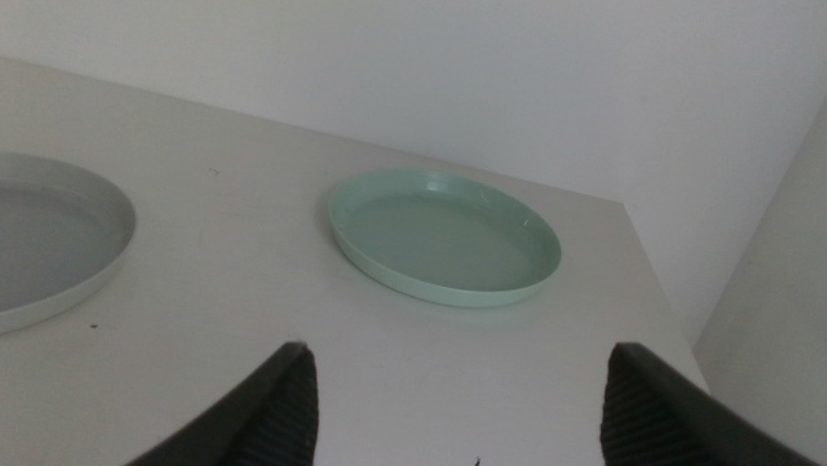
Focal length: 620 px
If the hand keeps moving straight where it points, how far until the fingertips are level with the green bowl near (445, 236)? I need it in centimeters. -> 37.6
